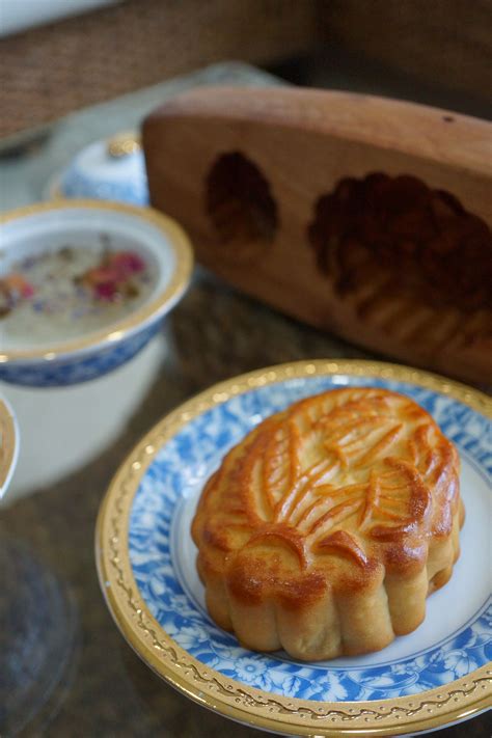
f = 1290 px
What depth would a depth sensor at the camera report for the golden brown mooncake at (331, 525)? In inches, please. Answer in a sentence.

The golden brown mooncake at (331, 525) appears at a camera distance of 13.5 inches.

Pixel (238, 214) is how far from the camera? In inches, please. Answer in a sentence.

In camera coordinates, pixel (238, 214) has a depth of 18.3 inches.

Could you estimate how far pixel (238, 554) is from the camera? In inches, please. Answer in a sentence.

The estimated depth of pixel (238, 554) from the camera is 13.5 inches.

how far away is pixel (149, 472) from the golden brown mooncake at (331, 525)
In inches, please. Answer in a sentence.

The estimated distance from pixel (149, 472) to the golden brown mooncake at (331, 525) is 2.7 inches.

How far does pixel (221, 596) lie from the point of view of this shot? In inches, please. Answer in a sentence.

The distance from the camera to pixel (221, 596) is 13.7 inches.

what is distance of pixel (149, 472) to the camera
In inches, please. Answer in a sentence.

The photo places pixel (149, 472) at a depth of 15.2 inches.

